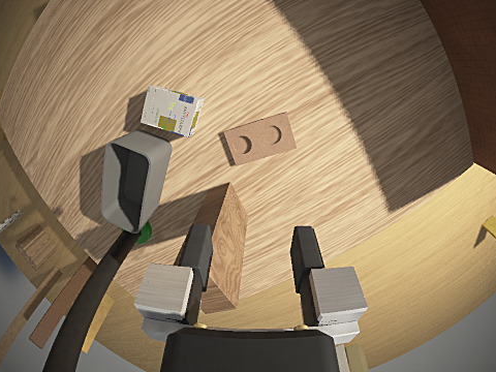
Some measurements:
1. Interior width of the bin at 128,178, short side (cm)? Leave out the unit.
9.4
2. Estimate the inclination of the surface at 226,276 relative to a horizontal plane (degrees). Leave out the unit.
90
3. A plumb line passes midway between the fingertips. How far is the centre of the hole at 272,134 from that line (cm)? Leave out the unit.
2.4
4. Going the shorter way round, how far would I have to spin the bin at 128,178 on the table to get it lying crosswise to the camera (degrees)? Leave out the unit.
68
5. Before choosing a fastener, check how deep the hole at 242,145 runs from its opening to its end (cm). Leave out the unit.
0.7
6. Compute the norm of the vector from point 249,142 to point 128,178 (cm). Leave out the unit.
29.8
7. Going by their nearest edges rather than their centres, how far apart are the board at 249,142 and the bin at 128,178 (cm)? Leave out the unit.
11.7
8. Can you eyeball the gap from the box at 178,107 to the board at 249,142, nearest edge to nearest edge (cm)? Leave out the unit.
5.7
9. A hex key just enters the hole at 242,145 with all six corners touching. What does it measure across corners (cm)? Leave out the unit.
3.7
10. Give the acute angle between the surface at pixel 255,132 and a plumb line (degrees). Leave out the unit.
90
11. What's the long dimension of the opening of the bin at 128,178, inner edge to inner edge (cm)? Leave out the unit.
17.8
